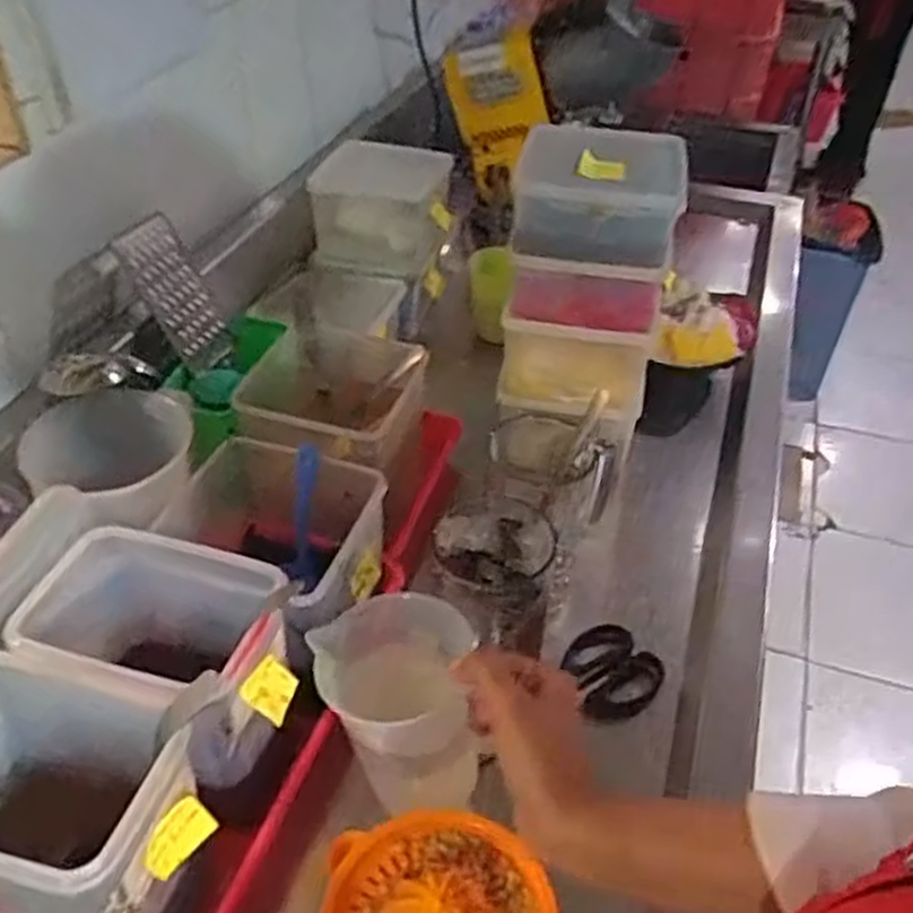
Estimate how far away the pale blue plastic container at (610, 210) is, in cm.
74.8
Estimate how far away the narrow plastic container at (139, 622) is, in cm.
56.1
